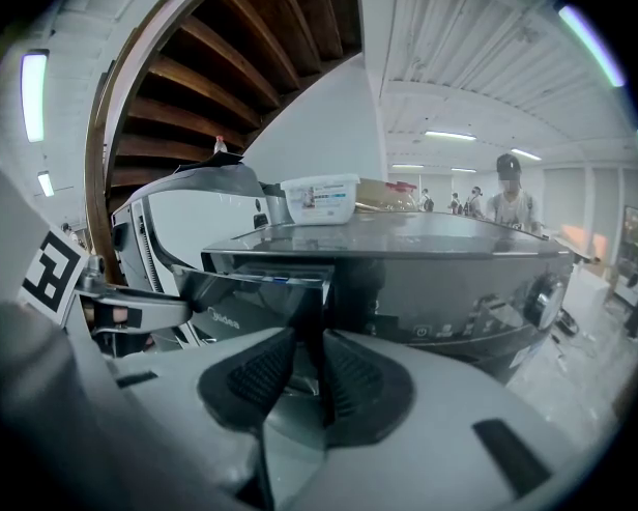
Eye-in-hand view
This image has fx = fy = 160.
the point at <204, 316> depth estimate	13.3 cm
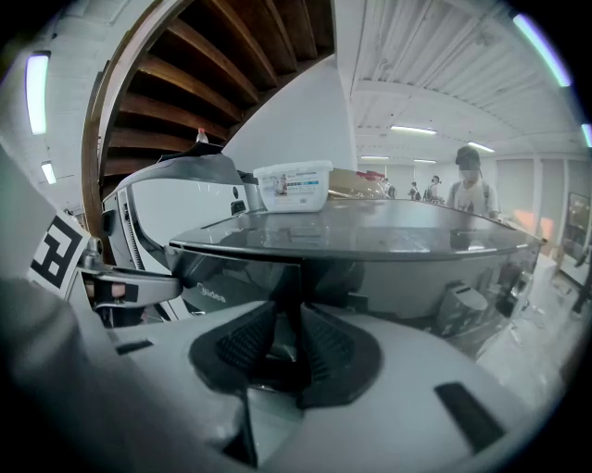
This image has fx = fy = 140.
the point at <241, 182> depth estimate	61.3 cm
